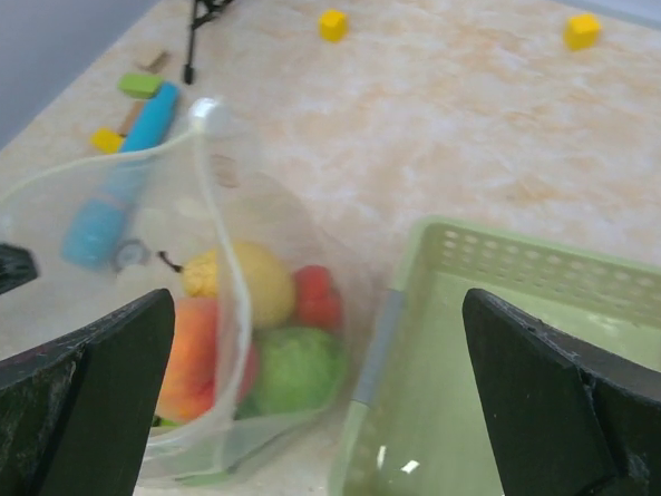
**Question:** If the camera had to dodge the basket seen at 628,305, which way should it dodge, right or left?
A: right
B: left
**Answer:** B

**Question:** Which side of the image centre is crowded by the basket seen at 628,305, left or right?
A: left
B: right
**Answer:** B

